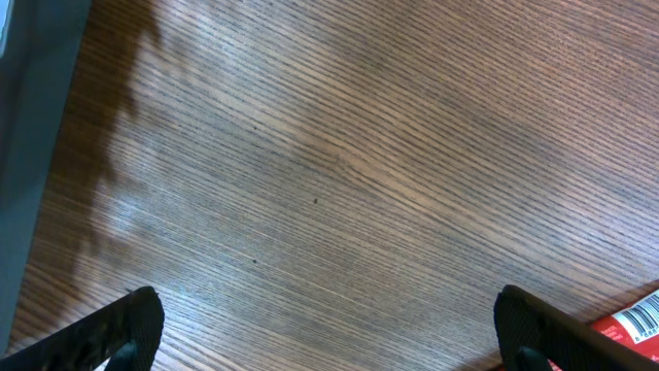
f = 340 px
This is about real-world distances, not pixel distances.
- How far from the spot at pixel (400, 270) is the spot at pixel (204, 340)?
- 4.5 inches
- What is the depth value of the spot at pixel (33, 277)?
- 7.3 inches
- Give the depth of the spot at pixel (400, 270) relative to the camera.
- 6.6 inches
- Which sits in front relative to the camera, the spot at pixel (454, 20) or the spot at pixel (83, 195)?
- the spot at pixel (454, 20)
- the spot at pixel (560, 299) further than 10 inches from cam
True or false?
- false
